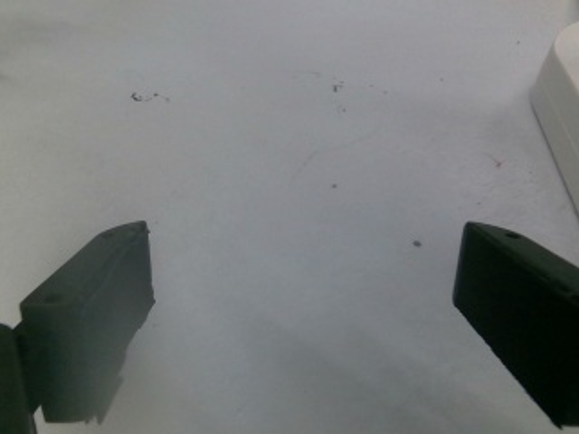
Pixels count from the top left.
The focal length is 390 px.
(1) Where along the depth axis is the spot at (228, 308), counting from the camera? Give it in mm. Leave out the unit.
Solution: 144
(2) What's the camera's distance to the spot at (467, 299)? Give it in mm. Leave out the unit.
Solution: 95
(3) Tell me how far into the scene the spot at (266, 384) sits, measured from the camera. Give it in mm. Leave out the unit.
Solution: 125
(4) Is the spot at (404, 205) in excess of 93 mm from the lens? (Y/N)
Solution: Y
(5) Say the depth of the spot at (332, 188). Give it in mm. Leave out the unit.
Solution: 182
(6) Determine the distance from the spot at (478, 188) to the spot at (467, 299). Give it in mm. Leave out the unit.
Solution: 97
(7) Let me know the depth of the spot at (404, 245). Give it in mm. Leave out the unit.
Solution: 159
